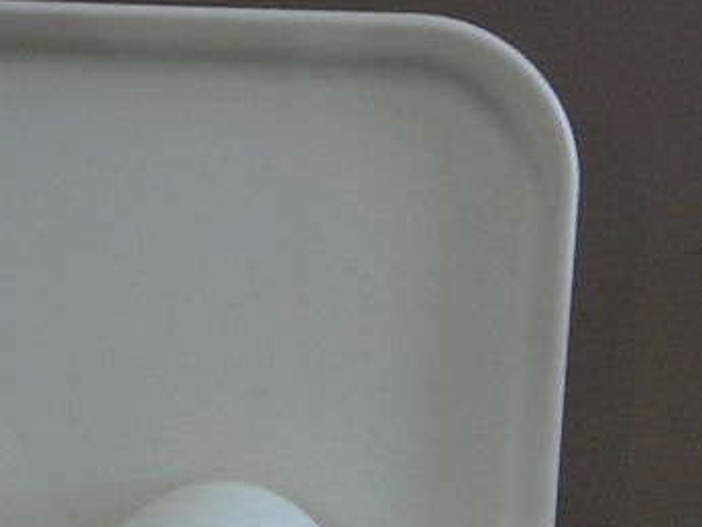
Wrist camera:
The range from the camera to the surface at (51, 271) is 22 centimeters.
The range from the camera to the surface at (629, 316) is 21 centimeters.
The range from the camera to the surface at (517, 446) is 22 centimeters.
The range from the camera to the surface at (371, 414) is 22 centimeters.
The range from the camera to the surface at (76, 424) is 22 centimeters.
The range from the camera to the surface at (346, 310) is 22 centimeters.
